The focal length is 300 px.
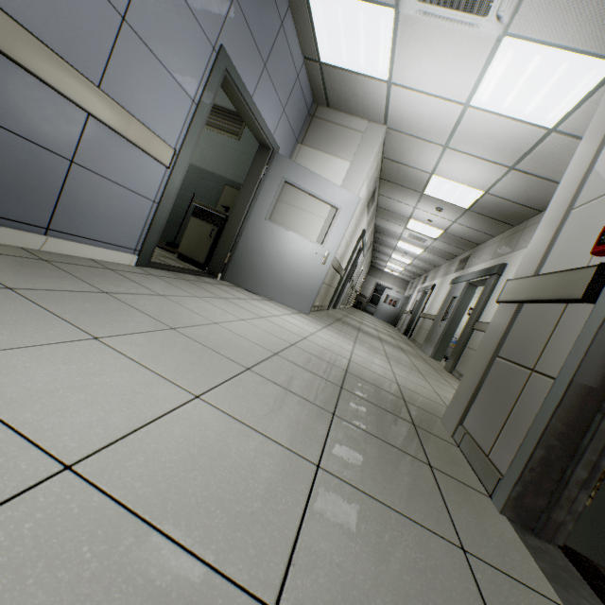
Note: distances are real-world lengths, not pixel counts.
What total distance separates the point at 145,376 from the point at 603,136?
2809 mm

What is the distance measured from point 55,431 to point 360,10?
424 cm

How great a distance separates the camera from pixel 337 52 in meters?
3.79

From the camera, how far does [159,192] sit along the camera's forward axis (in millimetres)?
2850

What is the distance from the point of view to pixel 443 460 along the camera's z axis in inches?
61.2

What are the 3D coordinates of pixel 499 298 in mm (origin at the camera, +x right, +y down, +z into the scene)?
(1410, -30, 2164)

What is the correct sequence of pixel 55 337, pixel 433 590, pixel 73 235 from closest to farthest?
pixel 433 590 < pixel 55 337 < pixel 73 235

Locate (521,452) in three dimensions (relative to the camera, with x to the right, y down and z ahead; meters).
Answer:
(0.94, 0.64, 1.30)

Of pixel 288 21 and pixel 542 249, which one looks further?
pixel 288 21

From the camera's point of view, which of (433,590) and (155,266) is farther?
(155,266)

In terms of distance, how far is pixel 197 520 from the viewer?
65 centimetres

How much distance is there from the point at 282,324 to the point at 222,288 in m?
1.11

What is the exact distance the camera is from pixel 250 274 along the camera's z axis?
4598mm

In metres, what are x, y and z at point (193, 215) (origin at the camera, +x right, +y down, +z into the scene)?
(-1.75, -1.40, 4.85)

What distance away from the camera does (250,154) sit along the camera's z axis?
529 centimetres

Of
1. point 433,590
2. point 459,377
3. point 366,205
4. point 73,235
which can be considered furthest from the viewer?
point 366,205

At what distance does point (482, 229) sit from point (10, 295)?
8.17m

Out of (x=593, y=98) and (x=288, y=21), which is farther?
(x=288, y=21)

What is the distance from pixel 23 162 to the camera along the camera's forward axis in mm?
1805

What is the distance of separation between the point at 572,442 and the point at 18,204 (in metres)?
3.14

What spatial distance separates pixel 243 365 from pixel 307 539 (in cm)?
100

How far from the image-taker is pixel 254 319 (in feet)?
9.52

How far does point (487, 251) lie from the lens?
732 centimetres
